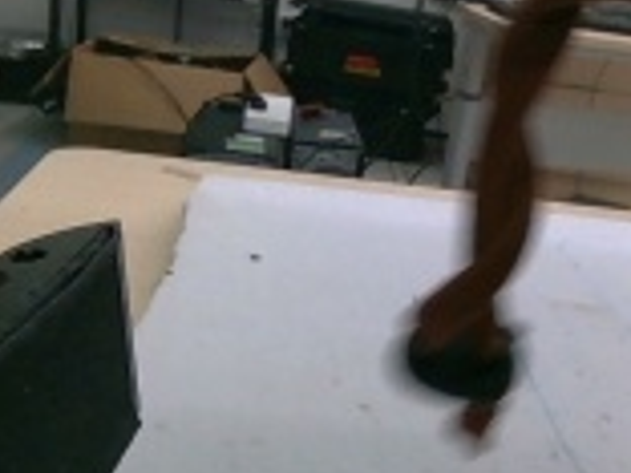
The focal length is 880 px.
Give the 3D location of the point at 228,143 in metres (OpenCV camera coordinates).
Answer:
(-0.154, -0.170, 1.629)

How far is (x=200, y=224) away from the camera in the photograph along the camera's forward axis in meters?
0.411

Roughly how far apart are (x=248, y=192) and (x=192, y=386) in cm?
19.5

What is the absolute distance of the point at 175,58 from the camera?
2776mm

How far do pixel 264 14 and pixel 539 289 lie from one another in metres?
2.931

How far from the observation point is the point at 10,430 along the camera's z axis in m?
0.072

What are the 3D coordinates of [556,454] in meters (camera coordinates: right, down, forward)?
(0.074, 0.067, 0.262)

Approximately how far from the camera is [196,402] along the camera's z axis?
270mm

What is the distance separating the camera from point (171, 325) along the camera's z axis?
1.031ft

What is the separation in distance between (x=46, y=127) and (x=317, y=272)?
2.721 metres

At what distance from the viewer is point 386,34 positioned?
2.796 metres

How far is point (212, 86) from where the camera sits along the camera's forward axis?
2.619 m

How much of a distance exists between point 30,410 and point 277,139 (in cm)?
158.2

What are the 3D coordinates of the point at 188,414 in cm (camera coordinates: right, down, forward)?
(-3.7, 5.2, 26.3)

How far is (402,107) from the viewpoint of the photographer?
2858 mm

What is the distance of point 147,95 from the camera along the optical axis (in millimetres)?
2652
